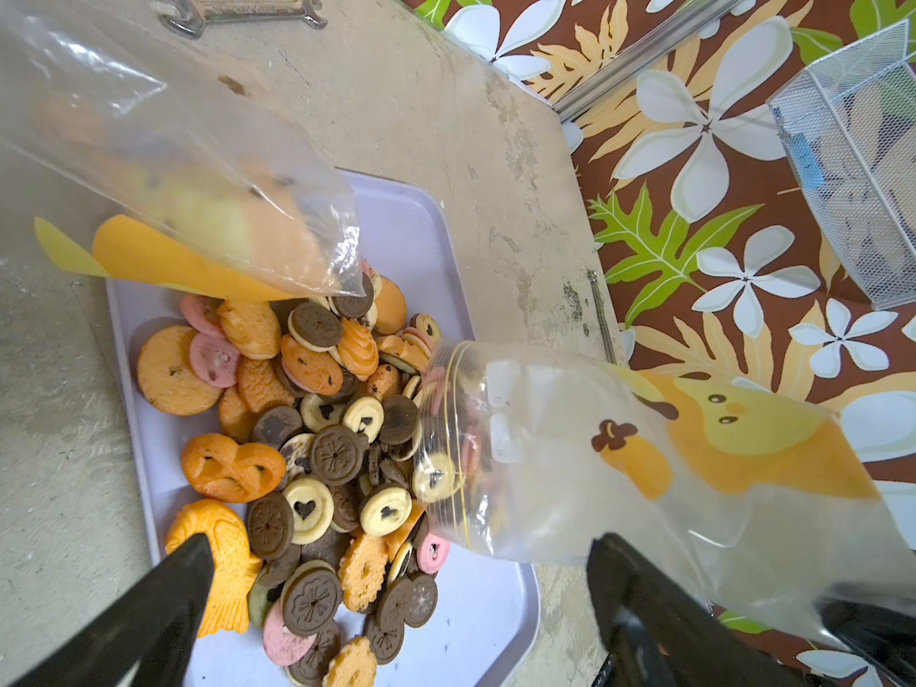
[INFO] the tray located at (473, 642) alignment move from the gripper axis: 5 cm right, 24 cm down
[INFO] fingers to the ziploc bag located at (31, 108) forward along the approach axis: 6 cm
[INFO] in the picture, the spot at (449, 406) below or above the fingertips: Above
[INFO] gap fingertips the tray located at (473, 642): 26 cm
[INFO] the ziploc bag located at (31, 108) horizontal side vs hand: Left
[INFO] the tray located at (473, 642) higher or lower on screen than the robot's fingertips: Lower
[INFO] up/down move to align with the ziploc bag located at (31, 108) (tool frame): 9 cm up
